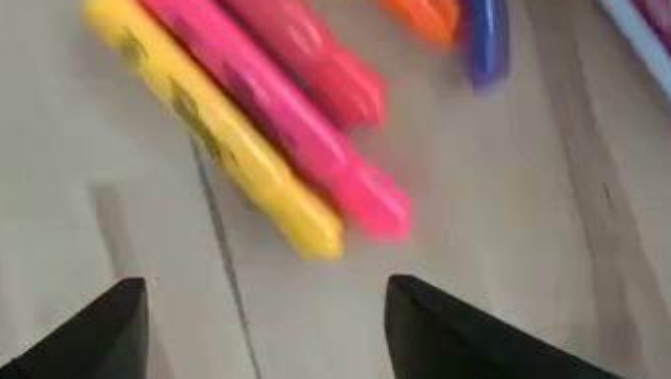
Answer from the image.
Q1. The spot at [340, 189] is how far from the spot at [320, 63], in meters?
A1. Around 0.042 m

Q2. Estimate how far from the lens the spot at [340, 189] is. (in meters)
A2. Around 0.216 m

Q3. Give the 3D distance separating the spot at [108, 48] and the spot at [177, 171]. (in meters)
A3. Around 0.051 m

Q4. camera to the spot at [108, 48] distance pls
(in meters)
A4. Around 0.222 m

